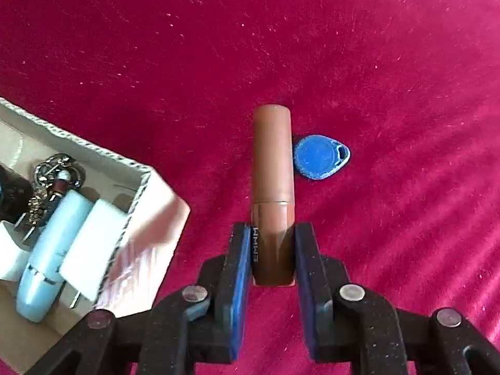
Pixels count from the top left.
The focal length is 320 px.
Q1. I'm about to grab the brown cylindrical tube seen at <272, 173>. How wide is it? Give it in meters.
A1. 0.016 m

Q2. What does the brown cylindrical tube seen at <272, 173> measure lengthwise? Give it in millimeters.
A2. 70 mm

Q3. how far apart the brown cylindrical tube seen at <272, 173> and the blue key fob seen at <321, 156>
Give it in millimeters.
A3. 76 mm

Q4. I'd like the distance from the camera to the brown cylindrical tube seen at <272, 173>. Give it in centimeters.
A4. 11.7 cm

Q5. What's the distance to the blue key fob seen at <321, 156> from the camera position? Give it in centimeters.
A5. 18.7 cm

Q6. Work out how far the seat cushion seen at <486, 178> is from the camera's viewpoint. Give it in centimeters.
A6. 18.6 cm

